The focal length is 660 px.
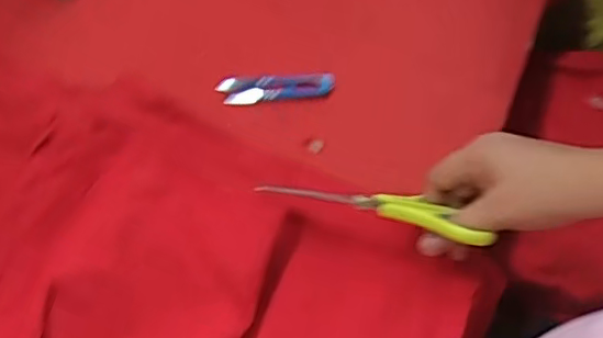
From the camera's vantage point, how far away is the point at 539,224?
0.463 metres

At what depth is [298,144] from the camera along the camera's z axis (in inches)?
23.30

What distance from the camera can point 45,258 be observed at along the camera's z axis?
461 millimetres

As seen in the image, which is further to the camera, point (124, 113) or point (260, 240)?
point (124, 113)

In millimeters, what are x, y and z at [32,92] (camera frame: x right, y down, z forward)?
(-219, -62, 534)

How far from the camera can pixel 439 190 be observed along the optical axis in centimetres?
51.9

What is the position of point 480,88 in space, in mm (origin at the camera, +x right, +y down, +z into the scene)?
(193, -87, 712)

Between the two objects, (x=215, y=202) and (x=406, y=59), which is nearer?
(x=215, y=202)

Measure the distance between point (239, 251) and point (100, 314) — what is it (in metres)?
0.106

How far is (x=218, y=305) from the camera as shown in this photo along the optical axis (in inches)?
18.60

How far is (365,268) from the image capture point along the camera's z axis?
52.3cm

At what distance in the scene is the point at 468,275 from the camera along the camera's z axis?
0.529 m

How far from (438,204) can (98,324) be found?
0.269m

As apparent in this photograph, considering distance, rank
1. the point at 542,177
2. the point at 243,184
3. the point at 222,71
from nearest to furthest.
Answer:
1. the point at 542,177
2. the point at 243,184
3. the point at 222,71

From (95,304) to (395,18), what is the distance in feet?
1.491

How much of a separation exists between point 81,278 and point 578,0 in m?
0.830

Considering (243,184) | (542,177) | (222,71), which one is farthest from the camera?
(222,71)

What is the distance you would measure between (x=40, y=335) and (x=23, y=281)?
4.0 cm

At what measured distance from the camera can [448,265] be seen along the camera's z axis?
0.530 metres

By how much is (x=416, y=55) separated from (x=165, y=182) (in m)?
0.349

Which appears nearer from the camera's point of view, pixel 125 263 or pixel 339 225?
pixel 125 263

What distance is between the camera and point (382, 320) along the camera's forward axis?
50.6 centimetres

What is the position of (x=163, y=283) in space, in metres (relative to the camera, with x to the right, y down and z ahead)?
(-0.098, 0.081, 0.466)
